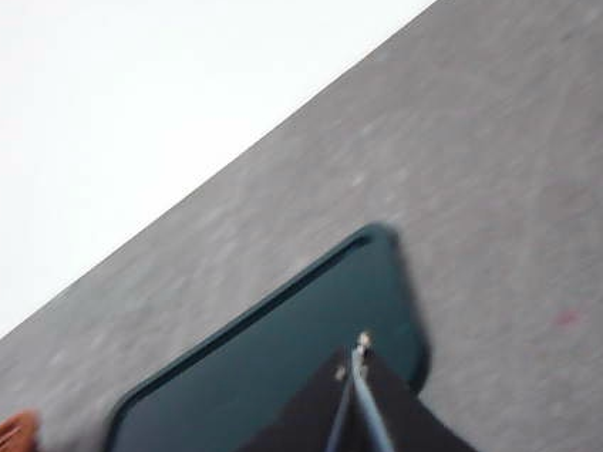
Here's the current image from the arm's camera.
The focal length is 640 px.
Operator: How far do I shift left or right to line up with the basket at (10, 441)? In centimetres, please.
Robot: 23.2 cm left
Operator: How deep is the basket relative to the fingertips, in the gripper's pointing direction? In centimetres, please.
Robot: 25.4 cm
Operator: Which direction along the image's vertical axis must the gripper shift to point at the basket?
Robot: Down
